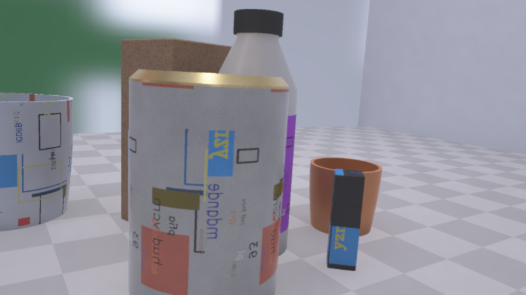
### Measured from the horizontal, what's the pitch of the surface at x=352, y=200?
90°

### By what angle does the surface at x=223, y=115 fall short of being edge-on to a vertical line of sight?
0°

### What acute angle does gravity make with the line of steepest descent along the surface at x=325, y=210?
6°

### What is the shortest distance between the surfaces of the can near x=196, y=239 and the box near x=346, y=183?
0.038 metres

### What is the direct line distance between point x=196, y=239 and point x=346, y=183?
0.101 metres

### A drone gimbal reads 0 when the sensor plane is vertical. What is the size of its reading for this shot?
10°

